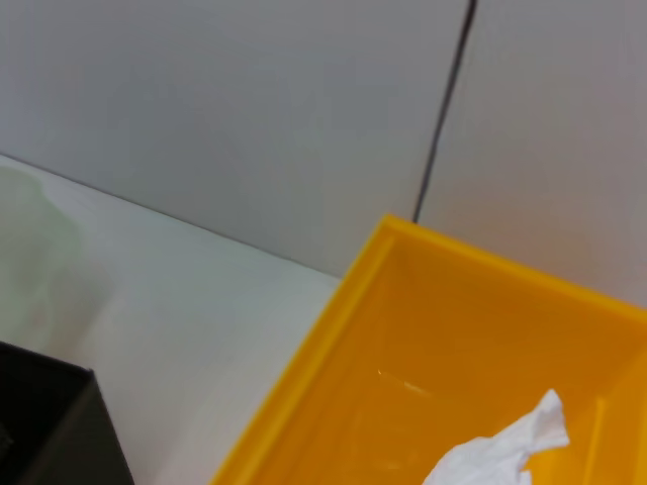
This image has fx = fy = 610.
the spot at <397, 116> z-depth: 0.33 m
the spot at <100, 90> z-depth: 0.41 m
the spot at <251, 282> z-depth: 0.43 m
